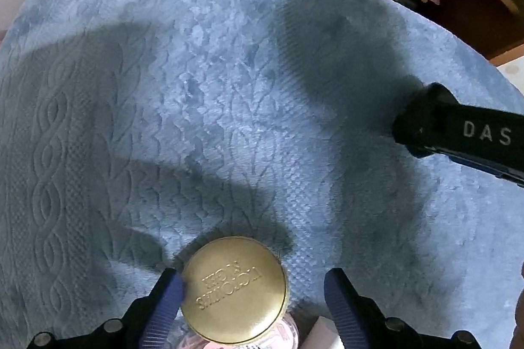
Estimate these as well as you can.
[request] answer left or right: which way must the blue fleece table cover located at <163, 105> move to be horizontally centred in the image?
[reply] right
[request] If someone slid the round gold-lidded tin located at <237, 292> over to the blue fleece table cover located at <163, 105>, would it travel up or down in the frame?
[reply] up
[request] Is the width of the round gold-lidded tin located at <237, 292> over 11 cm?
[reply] nope
